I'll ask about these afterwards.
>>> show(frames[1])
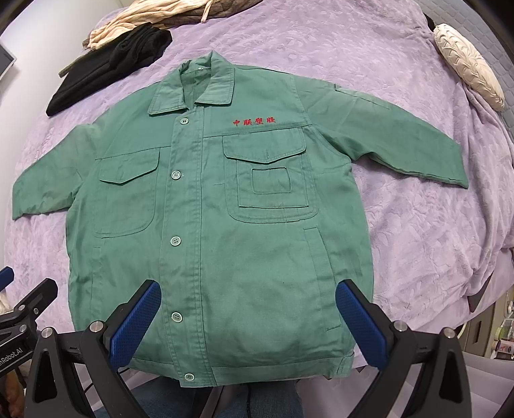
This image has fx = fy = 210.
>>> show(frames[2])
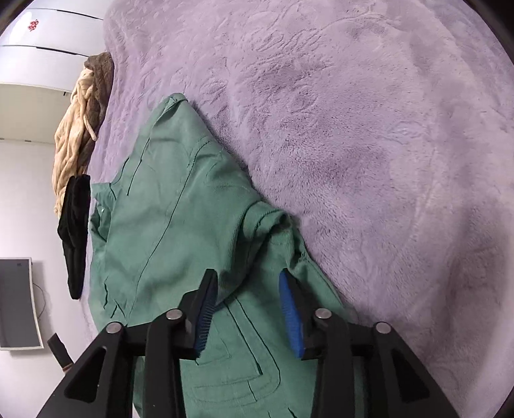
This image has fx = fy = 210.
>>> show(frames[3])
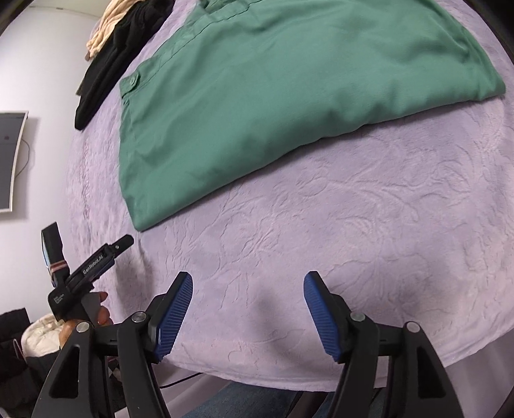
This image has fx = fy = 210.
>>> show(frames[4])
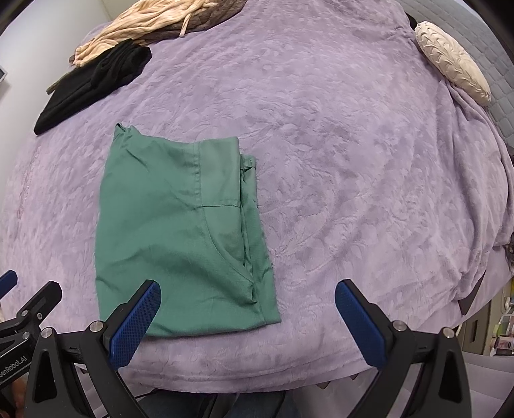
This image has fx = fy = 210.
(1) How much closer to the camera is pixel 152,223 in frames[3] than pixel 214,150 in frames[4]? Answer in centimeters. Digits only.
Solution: 4.3
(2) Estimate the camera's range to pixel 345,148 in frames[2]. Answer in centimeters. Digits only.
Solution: 10.3
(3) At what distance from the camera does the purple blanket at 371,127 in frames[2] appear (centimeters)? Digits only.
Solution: 9.4
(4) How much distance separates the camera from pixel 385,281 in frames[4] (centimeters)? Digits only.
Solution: 26.0
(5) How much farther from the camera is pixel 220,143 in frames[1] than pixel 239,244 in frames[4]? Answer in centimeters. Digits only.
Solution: 8.3
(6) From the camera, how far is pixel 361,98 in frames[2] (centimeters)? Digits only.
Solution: 9.6
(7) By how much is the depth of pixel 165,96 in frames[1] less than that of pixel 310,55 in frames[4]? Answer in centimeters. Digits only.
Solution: 8.4
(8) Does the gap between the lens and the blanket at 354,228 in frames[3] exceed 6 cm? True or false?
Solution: true
